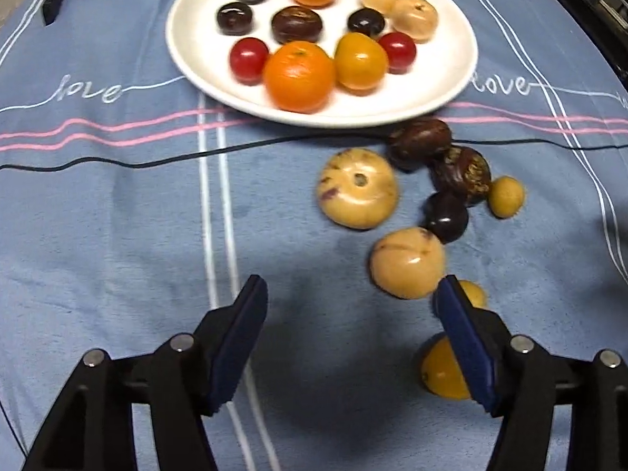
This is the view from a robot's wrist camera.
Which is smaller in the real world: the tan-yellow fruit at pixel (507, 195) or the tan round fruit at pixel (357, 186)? tan-yellow fruit
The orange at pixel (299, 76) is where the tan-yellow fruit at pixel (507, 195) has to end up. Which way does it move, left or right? left
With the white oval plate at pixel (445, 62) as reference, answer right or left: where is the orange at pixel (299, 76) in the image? left
